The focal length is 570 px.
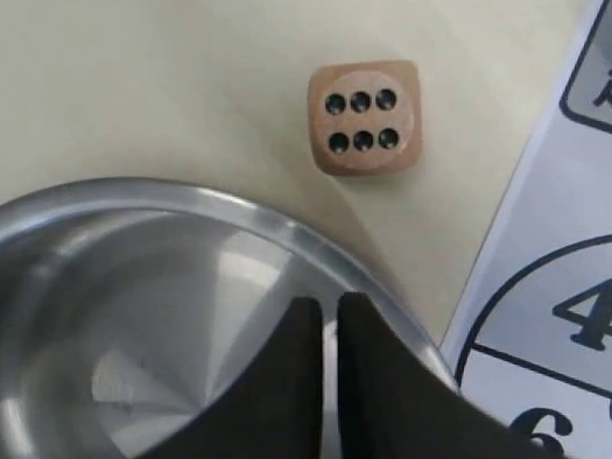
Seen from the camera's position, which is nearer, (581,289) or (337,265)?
(337,265)

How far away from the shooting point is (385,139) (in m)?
0.150

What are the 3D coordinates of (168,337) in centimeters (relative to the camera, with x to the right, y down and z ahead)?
(-4.7, 3.7, 19.9)

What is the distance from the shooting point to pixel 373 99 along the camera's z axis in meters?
0.147

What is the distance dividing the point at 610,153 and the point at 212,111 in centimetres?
12.0

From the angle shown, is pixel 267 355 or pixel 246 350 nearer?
pixel 267 355

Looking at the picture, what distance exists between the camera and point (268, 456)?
0.205 ft

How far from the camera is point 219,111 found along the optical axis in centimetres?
18.1

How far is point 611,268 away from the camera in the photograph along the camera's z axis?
0.176 meters

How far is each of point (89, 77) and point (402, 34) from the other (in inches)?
3.95

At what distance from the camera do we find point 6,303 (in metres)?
0.190

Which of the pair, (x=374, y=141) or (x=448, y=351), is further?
(x=448, y=351)

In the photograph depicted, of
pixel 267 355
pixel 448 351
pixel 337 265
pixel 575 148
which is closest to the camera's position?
pixel 267 355

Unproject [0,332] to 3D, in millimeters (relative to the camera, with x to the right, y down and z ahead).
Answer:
(-102, 34, 195)

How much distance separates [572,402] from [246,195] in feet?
0.405

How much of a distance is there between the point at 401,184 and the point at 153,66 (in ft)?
0.285

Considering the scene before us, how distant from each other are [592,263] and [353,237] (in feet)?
0.238

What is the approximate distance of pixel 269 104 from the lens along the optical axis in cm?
17.8

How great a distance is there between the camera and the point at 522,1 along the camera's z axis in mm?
162

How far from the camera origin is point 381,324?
4.00 inches

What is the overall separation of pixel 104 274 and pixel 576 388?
0.517ft

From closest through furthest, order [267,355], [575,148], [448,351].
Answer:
[267,355] < [575,148] < [448,351]

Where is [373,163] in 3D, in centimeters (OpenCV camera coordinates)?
(1.8, -1.7, 15.0)
